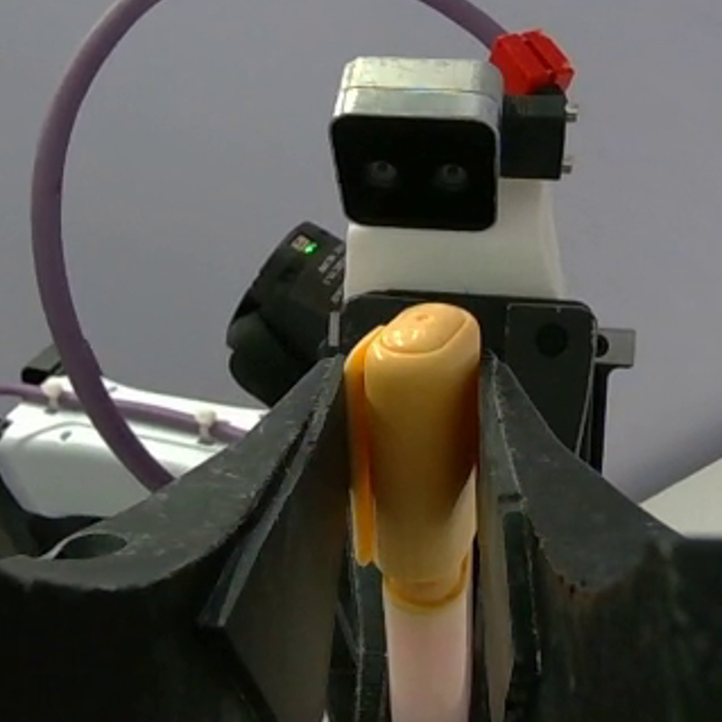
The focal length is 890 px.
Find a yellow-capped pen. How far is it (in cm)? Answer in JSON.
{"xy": [413, 372], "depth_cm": 13.0}
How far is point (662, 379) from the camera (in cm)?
80.5
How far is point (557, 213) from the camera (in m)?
0.750
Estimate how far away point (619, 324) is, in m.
0.785
